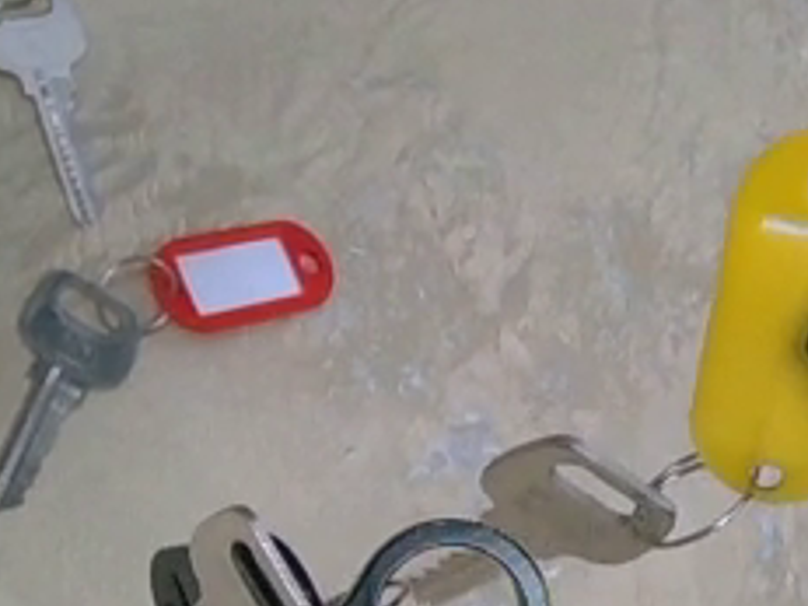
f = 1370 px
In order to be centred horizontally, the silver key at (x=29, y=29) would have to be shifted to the right.
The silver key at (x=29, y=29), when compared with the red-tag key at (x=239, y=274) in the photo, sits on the left.
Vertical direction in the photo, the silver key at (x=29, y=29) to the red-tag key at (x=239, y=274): down.
